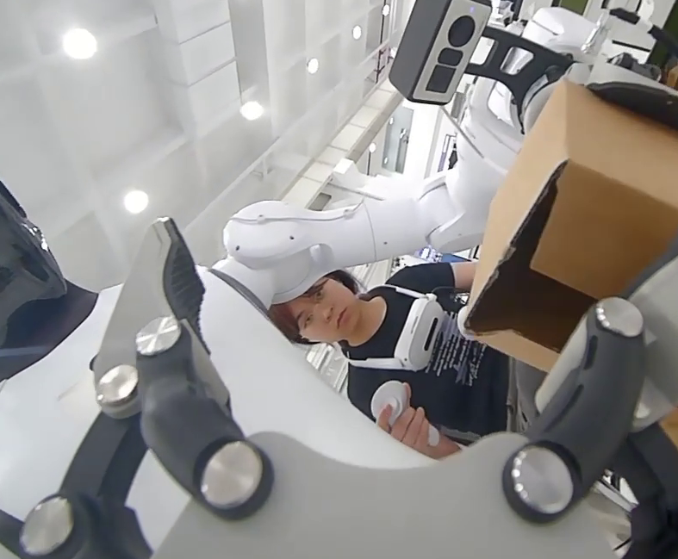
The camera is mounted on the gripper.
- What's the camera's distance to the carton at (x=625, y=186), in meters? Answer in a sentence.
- The carton at (x=625, y=186) lies at roughly 0.10 meters from the camera.
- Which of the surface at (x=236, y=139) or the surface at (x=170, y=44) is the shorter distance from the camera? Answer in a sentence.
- Between the surface at (x=236, y=139) and the surface at (x=170, y=44), the lens is nearest to the surface at (x=170, y=44).
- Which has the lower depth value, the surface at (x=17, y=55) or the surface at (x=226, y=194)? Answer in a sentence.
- Weighing the surface at (x=17, y=55) against the surface at (x=226, y=194) for camera distance, the nearer is the surface at (x=17, y=55).
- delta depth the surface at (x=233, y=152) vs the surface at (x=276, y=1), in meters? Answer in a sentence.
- The difference in camera distance, the surface at (x=233, y=152) minus the surface at (x=276, y=1), is 0.76 meters.
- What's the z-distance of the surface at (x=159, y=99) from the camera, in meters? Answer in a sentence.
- The z-distance from the camera to the surface at (x=159, y=99) is 3.80 meters.
